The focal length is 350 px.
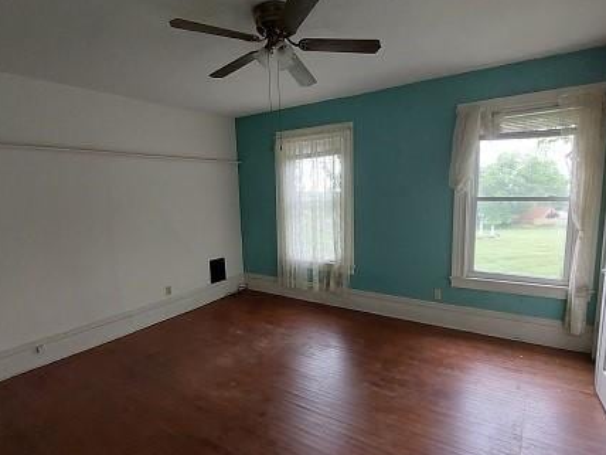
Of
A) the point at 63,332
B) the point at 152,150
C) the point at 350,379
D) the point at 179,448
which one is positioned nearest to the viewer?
the point at 179,448

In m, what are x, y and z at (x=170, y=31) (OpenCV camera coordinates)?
(-0.91, -1.33, 2.46)

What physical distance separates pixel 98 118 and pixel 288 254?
9.06 ft

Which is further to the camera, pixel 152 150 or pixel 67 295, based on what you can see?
pixel 152 150

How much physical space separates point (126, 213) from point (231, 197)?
5.41 ft

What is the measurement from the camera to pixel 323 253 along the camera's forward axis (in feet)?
15.3

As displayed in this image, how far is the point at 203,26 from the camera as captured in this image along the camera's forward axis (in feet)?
6.08

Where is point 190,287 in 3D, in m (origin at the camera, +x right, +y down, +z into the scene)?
(-1.54, 0.82, 4.73)

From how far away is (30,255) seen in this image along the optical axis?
323 cm

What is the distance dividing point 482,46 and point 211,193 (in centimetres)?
361

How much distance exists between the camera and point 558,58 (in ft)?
10.2

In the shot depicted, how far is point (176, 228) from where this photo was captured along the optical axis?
4.54m

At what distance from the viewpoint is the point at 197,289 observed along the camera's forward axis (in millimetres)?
4819

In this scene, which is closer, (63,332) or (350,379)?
(350,379)

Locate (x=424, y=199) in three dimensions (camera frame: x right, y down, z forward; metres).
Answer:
(1.33, -0.30, 3.88)

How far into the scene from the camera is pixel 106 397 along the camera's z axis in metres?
2.71

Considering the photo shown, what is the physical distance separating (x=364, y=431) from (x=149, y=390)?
176 centimetres

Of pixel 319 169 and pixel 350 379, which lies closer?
pixel 350 379

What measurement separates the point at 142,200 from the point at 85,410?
7.67 ft

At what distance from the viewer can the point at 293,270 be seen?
493 centimetres

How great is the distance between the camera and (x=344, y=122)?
4.35 meters

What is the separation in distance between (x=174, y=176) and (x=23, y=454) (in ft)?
10.4

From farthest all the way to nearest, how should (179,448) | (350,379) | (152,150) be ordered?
(152,150) → (350,379) → (179,448)
